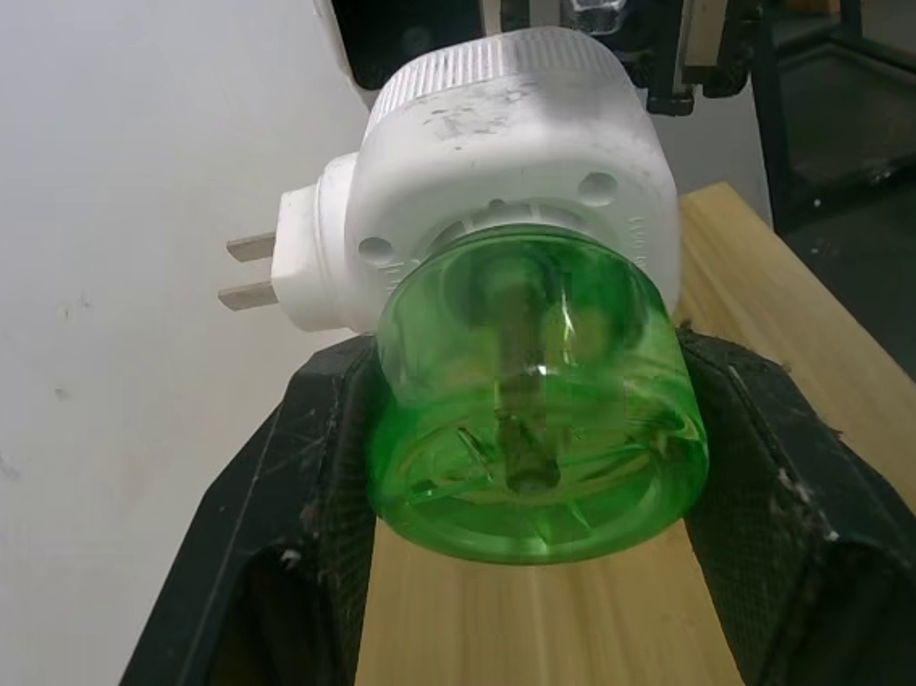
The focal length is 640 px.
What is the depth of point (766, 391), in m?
0.07
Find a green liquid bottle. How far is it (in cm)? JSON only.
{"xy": [538, 439], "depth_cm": 7.4}
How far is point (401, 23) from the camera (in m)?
0.17
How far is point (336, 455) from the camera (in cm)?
6.6
